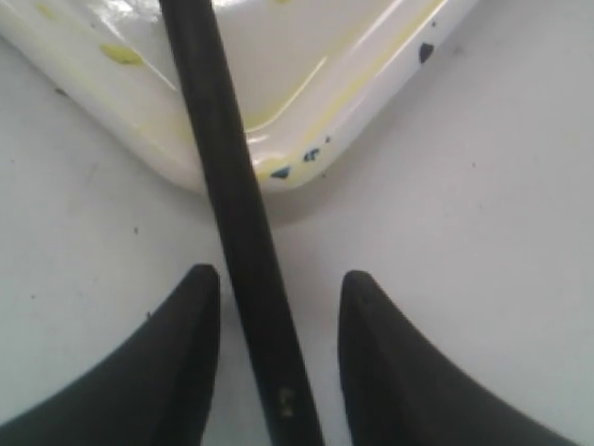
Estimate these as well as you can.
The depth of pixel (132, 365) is 77mm.
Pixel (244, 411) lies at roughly 124mm from the camera.
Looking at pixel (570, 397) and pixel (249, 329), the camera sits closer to pixel (249, 329).
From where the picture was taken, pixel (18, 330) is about 123mm away.
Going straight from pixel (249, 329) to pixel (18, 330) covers 57mm.
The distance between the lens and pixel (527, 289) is 134mm.
